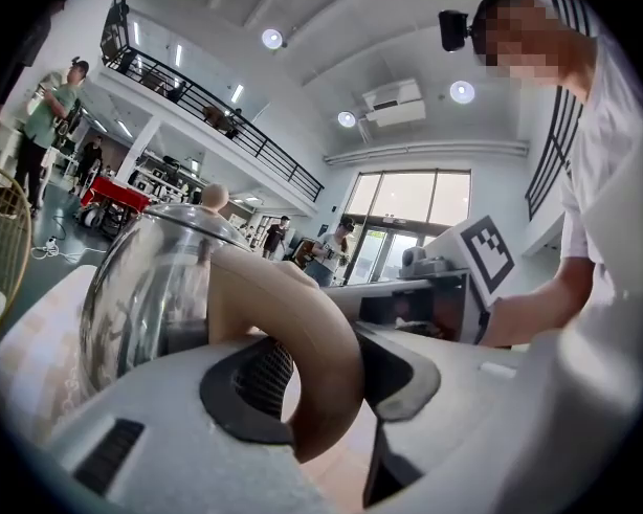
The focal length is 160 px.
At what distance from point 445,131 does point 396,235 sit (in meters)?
3.512

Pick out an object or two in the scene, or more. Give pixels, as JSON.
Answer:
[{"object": "handle", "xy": [313, 339]}]

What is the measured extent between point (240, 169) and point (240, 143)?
93.0 cm

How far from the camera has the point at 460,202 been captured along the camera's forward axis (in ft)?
10.057

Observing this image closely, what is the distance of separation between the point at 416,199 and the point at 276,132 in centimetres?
469.4

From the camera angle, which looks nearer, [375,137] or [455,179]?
[455,179]

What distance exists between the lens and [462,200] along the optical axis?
3036 millimetres

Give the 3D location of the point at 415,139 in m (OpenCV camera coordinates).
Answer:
(2.809, -3.468, 3.620)

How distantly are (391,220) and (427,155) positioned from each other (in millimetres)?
2269

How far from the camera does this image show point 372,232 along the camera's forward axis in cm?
442.6

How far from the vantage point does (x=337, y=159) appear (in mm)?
5339

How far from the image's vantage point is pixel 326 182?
19.300 ft

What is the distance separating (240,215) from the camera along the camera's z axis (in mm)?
7274

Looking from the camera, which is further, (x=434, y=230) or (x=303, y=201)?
(x=303, y=201)

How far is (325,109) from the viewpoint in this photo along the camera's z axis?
417.4cm

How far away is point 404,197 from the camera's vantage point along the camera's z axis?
13.292 ft

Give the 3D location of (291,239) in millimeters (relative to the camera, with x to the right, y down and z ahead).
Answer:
(-1066, -634, 5555)
